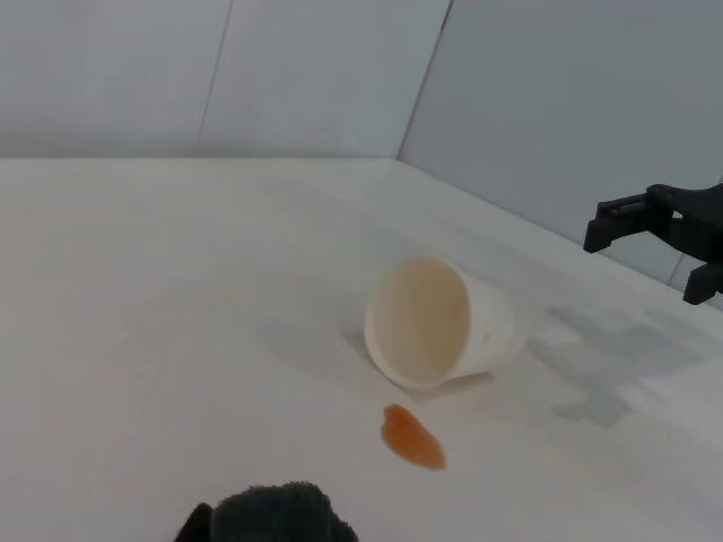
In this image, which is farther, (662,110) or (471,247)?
(662,110)

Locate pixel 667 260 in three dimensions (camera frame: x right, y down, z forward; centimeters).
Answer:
(37.7, -1.7, 83.6)

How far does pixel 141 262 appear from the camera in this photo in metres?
0.41

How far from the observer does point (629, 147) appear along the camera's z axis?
82.9cm

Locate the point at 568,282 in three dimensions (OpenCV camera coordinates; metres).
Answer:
(0.220, 0.009, 0.707)

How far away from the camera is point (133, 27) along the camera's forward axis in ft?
1.75

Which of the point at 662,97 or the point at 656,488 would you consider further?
the point at 662,97

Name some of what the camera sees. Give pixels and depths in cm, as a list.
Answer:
- white cup [435, 322]: 39.0 cm
- small orange blob [415, 438]: 33.8 cm

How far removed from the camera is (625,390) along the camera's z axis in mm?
496

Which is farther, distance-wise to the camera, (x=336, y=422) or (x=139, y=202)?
(x=139, y=202)

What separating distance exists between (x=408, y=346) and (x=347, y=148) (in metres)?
0.51

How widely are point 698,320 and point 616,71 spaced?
0.30 m

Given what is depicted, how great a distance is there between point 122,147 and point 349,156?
35.9 centimetres

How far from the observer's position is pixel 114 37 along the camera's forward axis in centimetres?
52.5

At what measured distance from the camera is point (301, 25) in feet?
2.26

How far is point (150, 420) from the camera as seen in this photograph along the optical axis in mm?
281

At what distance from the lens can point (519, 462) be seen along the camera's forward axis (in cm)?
35.3

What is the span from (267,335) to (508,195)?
607mm
